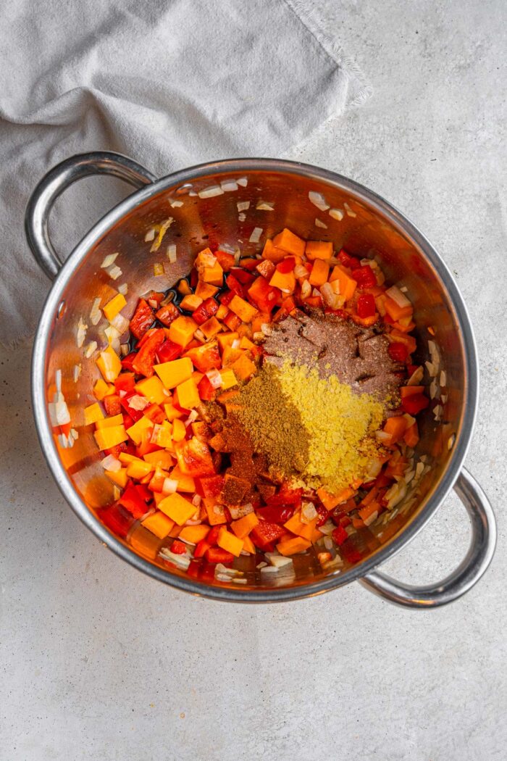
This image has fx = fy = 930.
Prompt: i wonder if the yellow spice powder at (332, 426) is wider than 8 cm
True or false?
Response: False.

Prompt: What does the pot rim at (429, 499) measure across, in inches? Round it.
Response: roughly 9 in

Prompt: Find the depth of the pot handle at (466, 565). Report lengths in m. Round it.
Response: The pot handle at (466, 565) sits about 0.50 m away.

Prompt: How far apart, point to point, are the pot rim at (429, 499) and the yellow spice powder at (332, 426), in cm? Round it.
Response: Close to 8 cm.

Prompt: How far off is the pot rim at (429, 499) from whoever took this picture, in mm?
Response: Maybe 499 mm.

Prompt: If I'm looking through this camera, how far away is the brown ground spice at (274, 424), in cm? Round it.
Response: I'd estimate 55 cm.

